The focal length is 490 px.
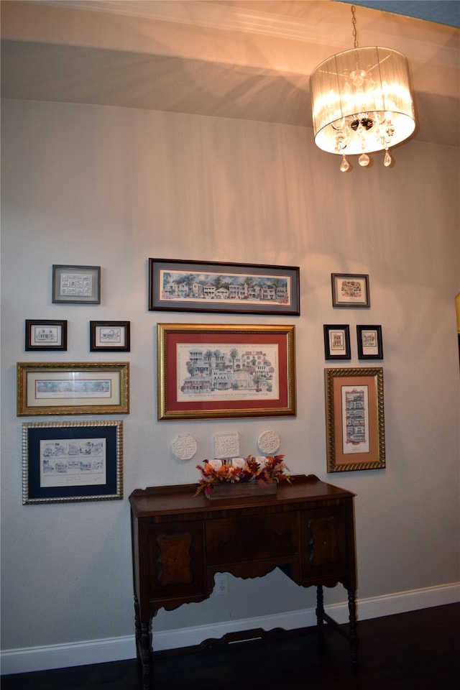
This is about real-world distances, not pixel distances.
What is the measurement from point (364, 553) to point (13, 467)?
85.5 inches

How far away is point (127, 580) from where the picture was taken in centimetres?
270

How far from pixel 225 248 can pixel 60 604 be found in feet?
7.17

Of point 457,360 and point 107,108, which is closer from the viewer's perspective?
point 107,108

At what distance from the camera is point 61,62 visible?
249 cm

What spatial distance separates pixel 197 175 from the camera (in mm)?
2996

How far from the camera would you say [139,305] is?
2.84 metres

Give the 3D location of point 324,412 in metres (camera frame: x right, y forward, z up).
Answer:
(0.60, 3.11, -0.43)

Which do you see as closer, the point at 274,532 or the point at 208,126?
the point at 274,532

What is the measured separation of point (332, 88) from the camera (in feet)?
7.12

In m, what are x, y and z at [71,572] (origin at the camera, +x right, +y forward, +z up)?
(-0.85, 2.62, -1.22)

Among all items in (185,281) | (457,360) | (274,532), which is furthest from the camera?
(457,360)

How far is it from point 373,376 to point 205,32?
222 centimetres

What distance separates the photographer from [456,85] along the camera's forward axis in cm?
294

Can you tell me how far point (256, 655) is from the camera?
2.69 metres

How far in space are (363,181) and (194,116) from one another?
3.93 feet

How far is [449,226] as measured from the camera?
3.49m

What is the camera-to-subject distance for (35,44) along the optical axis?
2.35 metres

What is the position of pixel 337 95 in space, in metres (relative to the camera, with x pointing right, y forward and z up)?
(0.47, 2.14, 1.09)

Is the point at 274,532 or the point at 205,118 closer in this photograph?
the point at 274,532

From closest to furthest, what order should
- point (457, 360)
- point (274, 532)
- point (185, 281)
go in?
1. point (274, 532)
2. point (185, 281)
3. point (457, 360)

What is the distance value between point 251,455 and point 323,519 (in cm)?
59

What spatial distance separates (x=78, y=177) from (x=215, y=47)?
3.34ft
